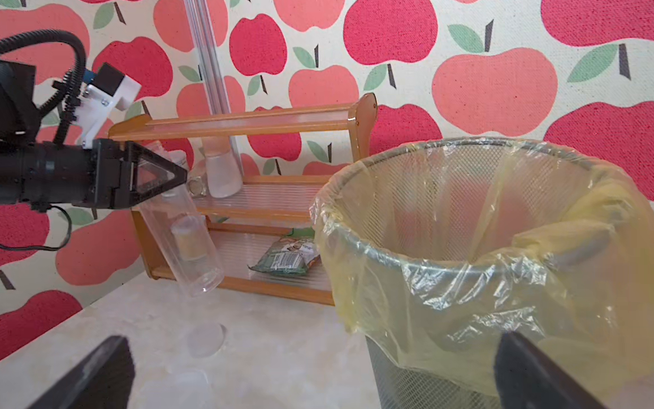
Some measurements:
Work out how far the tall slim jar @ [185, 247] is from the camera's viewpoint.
448 millimetres, roughly.

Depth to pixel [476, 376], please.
Its depth is about 271 millimetres.

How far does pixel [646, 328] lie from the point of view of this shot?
Approximately 259 millimetres.

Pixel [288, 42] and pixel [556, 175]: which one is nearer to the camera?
It looks like pixel [556, 175] is nearer.

